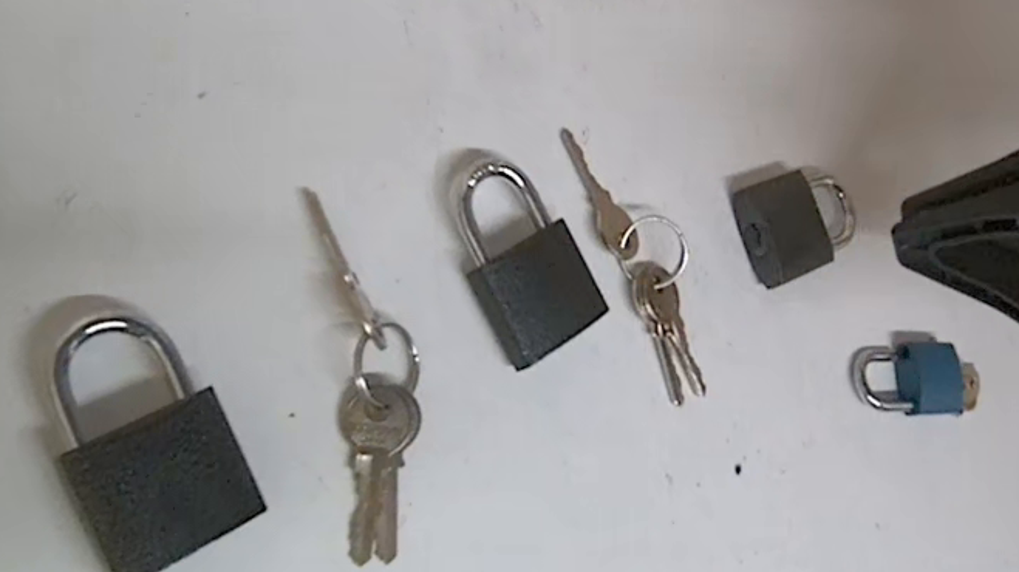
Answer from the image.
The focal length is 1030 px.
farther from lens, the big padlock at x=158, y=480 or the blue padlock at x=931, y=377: the blue padlock
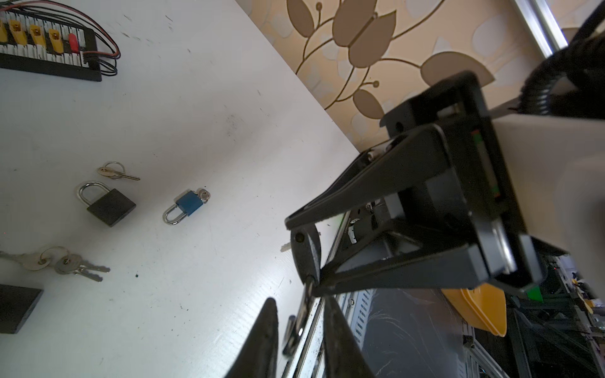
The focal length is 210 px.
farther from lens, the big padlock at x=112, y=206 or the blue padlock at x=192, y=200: the blue padlock
